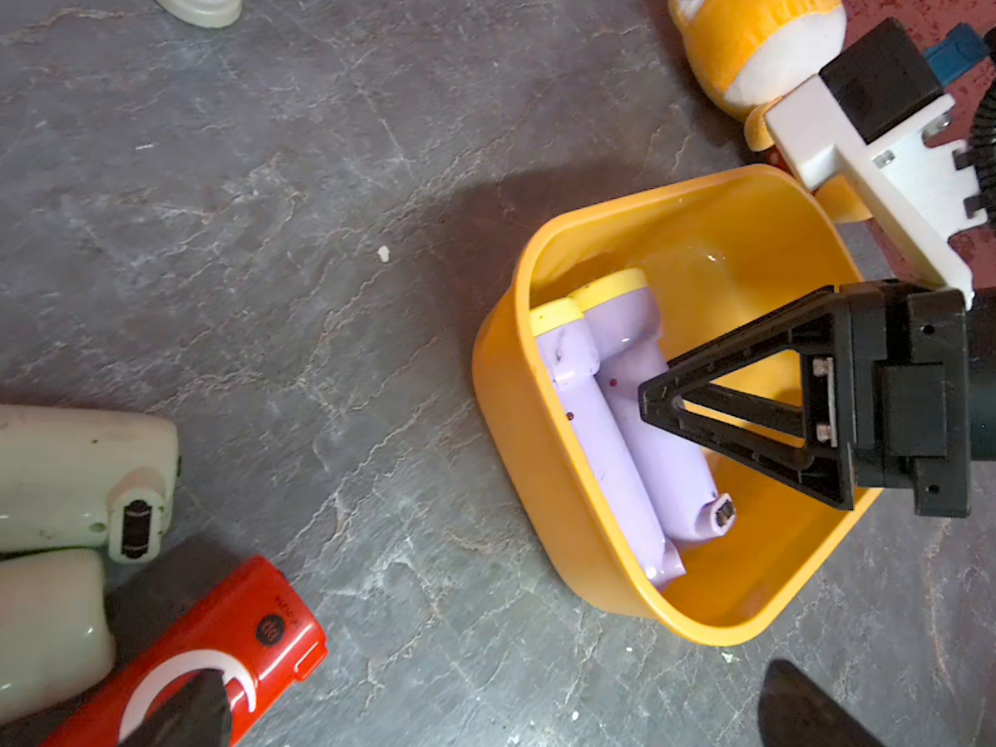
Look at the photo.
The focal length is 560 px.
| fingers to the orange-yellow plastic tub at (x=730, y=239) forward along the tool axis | 28 centimetres |
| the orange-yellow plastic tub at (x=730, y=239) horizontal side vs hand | right |
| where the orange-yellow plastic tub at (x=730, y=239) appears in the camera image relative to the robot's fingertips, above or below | above |
